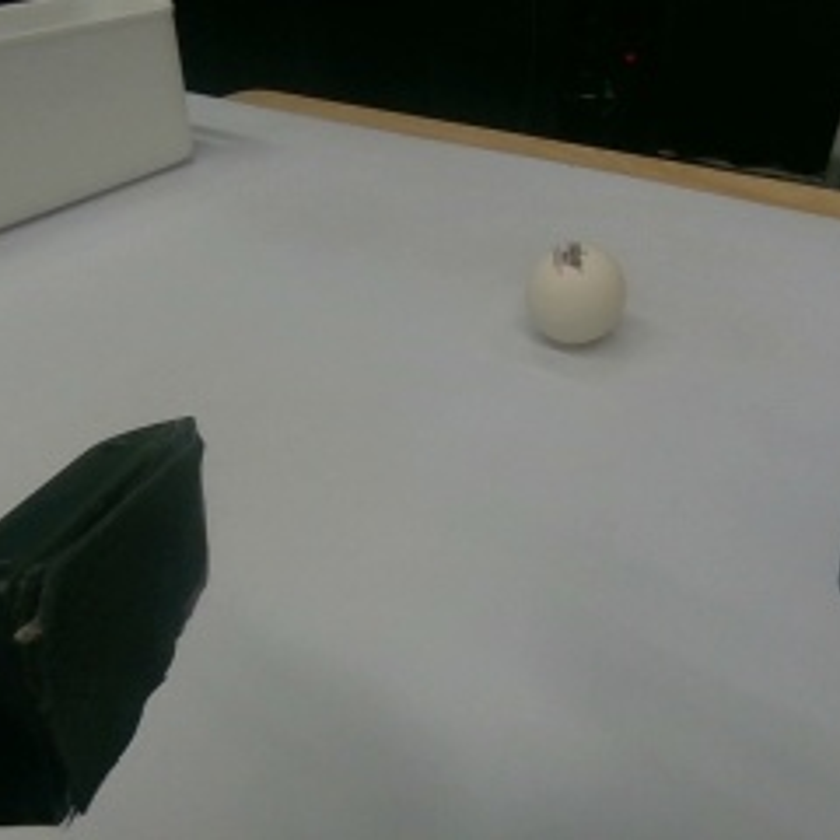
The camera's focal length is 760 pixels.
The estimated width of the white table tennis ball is 4 centimetres.
